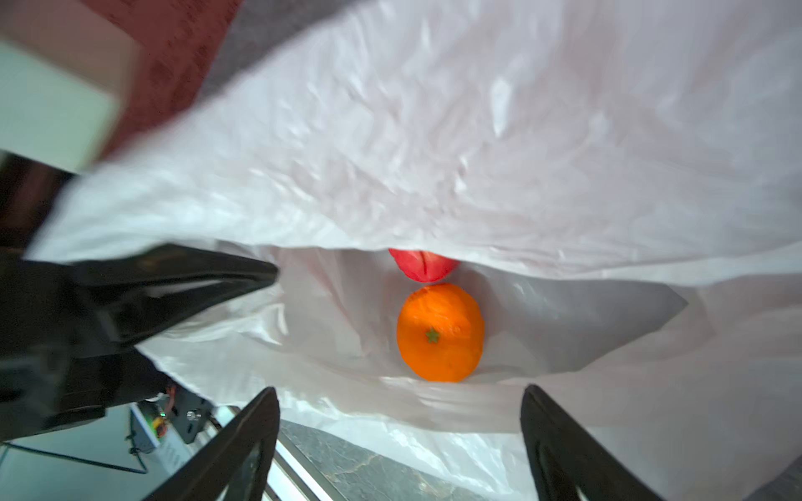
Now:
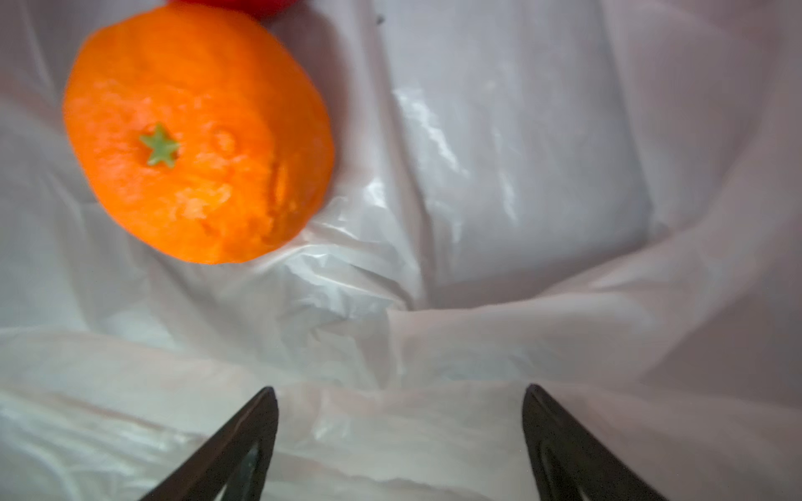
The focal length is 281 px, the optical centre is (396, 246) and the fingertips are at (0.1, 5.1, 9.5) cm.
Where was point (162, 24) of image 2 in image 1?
[432, 295]
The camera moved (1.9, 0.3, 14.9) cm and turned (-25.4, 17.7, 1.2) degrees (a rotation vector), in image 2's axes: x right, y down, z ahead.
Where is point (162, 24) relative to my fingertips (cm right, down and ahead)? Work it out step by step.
Same point in image 1: (432, 295)
Lens distortion: small
Corrected for the turn = (432, 295) rotated by (25.4, -17.7, -1.2) degrees = (342, 167)
Parallax in x = 342 - 162 = 180 px
Pixels from centre = 342 - 396 = -54 px
Depth = (focal length × move right - pixels from centre × move ahead) / parallax = (281 × 1.9 - (-54) × 14.9) / 180 = (533.9 - (-804.6)) / 180 = 1338.5 / 180 = 7.4 cm
Right of the camera ≈ -6.2 cm
Down from the camera ≈ -5.5 cm
From the fingertips = (right, down, depth) - fingertips = (-6.2, -5.5, 7.4) - (0.1, 5.1, 9.5) = (-6.3, -10.6, -2.1) cm
Is that point where the fingertips would close? no
